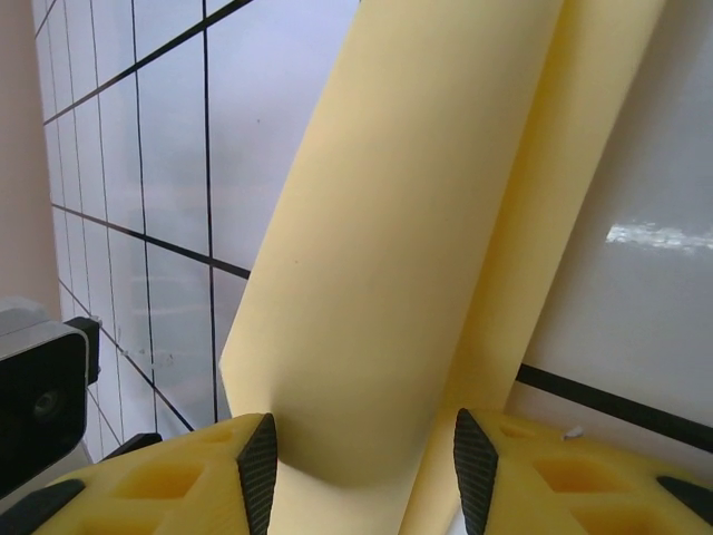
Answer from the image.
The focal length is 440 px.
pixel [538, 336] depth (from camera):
9 centimetres
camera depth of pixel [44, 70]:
51 centimetres
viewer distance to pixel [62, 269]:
56 centimetres
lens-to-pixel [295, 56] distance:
14 centimetres
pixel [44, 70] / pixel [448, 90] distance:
61 centimetres
